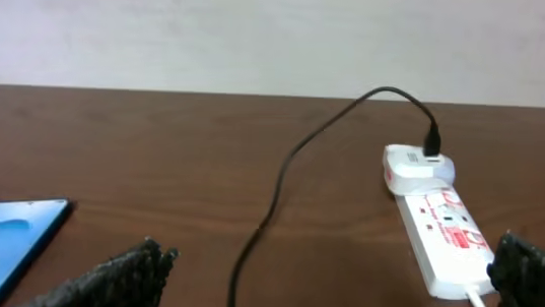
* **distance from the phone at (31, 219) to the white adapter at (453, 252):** 0.39 metres.
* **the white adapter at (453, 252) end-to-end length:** 0.15 metres.
